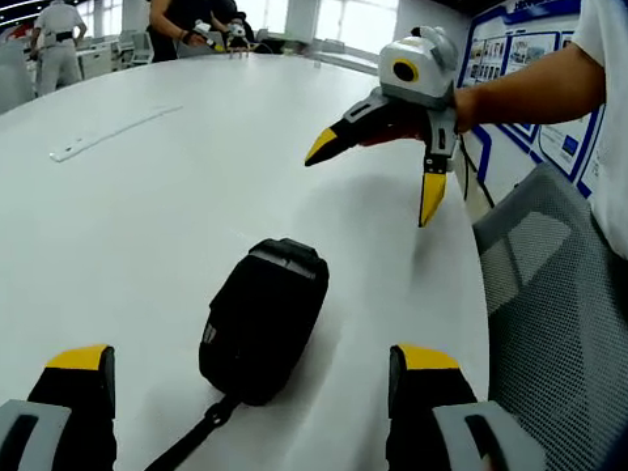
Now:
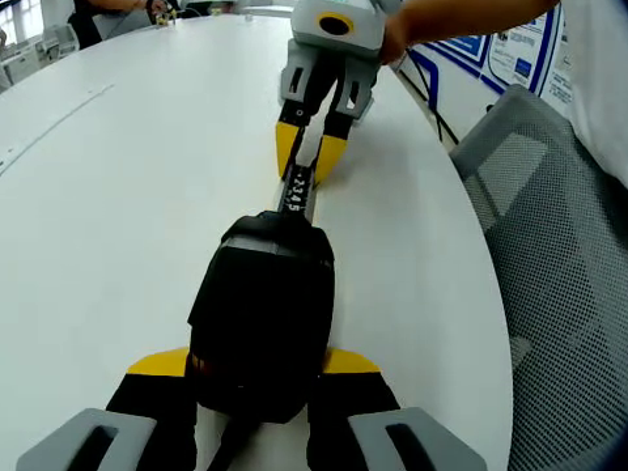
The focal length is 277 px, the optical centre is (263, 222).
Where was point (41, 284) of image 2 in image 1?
[89, 254]
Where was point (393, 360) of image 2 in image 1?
[373, 386]
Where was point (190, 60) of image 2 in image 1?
[256, 97]
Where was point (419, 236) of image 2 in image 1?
[425, 289]
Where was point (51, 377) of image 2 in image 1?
[76, 328]
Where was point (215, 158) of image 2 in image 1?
[262, 190]
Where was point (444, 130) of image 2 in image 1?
[487, 201]
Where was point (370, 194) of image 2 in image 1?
[390, 246]
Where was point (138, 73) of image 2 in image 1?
[207, 99]
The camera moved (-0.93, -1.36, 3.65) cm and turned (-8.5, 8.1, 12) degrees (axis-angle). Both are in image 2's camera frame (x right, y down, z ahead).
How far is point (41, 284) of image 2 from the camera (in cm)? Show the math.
Match in image 1: (89, 254)
Lens distortion: too large to triangulate
Depth by eye ≈ 15.7 cm
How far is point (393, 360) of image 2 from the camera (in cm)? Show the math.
Match in image 1: (373, 386)
Lens distortion: too large to triangulate
Depth by eye ≈ 14.2 cm
